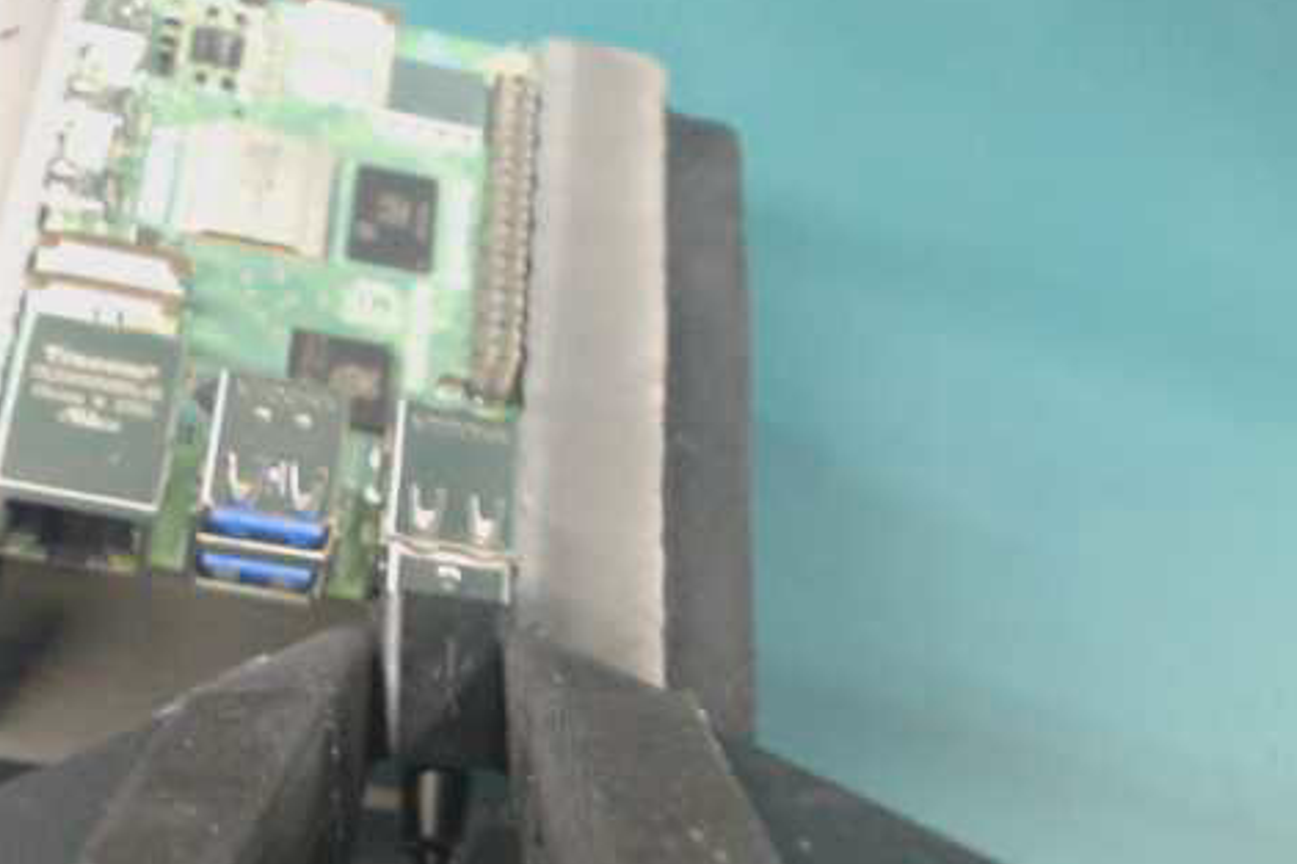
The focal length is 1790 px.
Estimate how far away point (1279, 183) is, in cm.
29.9
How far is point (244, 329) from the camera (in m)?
0.170
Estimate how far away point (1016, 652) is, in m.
0.244
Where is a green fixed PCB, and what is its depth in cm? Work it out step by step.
Location: (285, 222)
Opposite edges: (33, 254), (518, 327)
Span in pixels = sqrt((518 - 33)^2 + (327 - 254)^2) = 490 px
Physical span: about 4.9 cm
Depth = focal length * physical span / span in pixels = 1790 * 4.9 / 490 = 17.9 cm
